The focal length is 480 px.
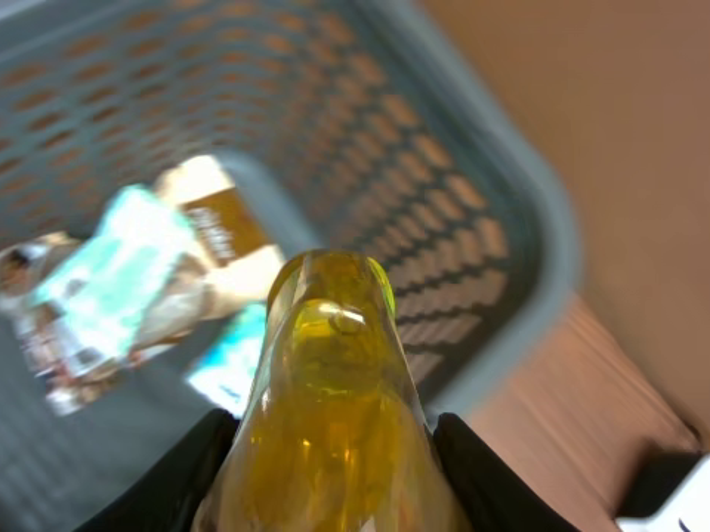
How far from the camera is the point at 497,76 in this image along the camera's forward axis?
572mm

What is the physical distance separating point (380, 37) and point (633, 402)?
57.5 cm

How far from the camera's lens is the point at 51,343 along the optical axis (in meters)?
0.376

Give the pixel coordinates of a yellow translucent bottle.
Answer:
(332, 399)

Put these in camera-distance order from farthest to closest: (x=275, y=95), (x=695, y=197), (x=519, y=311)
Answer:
(x=695, y=197), (x=275, y=95), (x=519, y=311)

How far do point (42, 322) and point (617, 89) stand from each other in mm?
563

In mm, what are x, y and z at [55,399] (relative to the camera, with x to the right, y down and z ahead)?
(-244, 109, 377)

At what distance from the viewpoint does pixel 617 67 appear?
18.37 inches

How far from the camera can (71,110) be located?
0.290m

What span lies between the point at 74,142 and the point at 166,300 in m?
0.145

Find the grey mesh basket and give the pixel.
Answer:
[508,163]

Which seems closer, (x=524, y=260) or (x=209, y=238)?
(x=524, y=260)

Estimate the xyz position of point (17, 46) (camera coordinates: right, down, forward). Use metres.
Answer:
(-0.164, -0.106, 0.222)

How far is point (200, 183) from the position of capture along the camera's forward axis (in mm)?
449

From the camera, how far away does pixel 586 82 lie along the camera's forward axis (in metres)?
0.497

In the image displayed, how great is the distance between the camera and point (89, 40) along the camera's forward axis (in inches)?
10.02

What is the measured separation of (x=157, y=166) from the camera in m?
0.422

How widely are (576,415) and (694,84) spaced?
380 millimetres
